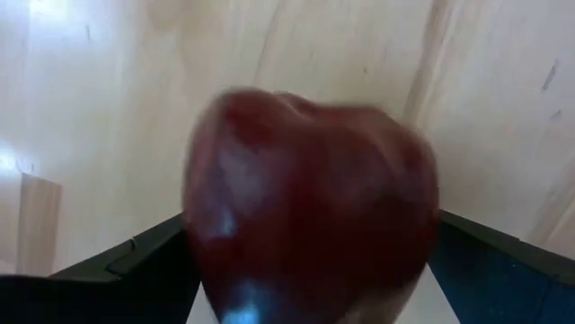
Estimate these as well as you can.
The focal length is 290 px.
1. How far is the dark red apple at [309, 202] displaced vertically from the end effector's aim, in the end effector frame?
up by 0.025 metres
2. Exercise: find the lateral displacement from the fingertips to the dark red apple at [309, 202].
left by 0.006 metres
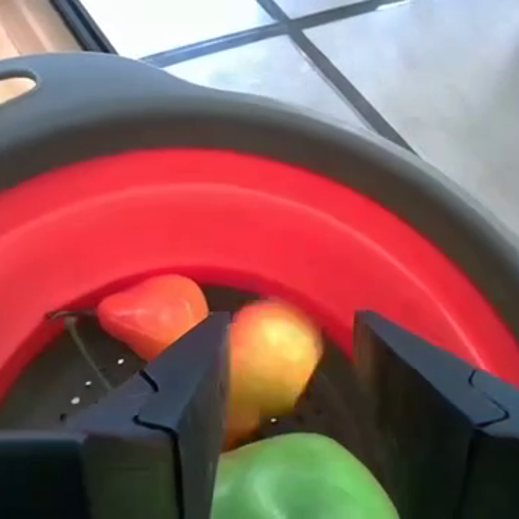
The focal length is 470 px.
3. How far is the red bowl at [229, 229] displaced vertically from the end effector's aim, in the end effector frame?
up by 0.009 metres
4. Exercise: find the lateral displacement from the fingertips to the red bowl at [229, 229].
left by 0.019 metres
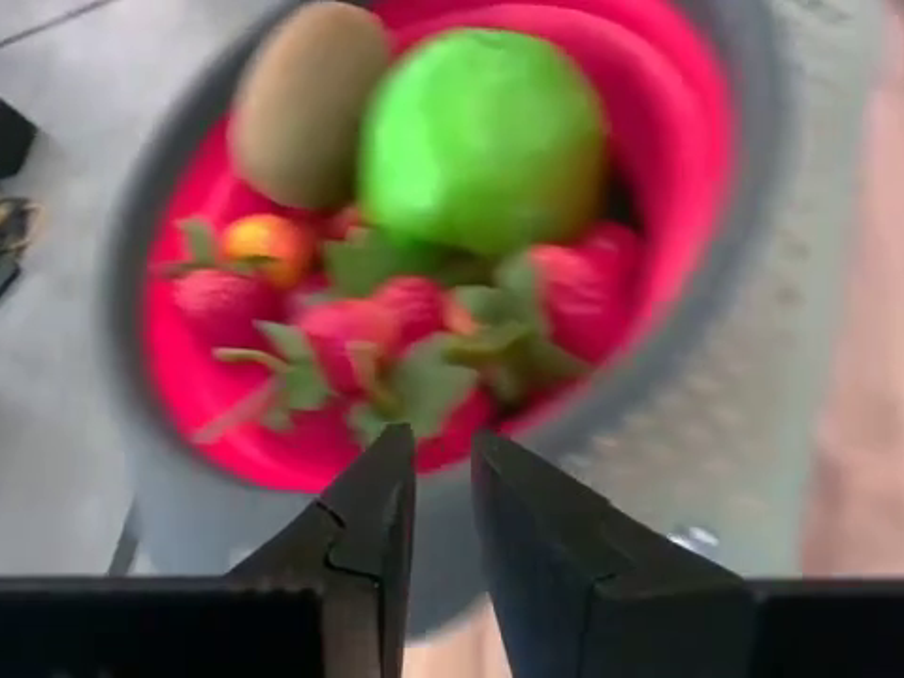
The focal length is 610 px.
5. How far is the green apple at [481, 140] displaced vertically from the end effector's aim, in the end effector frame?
up by 0.051 metres
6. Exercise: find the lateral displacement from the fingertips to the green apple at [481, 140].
right by 0.015 metres
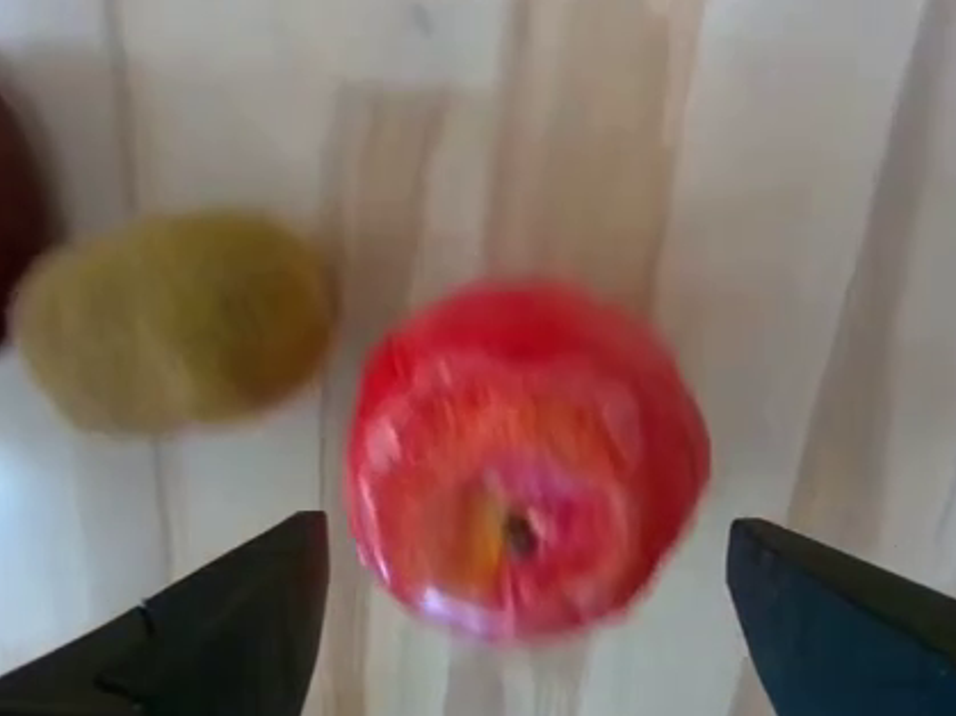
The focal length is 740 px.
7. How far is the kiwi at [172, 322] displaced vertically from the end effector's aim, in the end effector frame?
up by 0.021 metres
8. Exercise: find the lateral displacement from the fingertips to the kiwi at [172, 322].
left by 0.073 metres
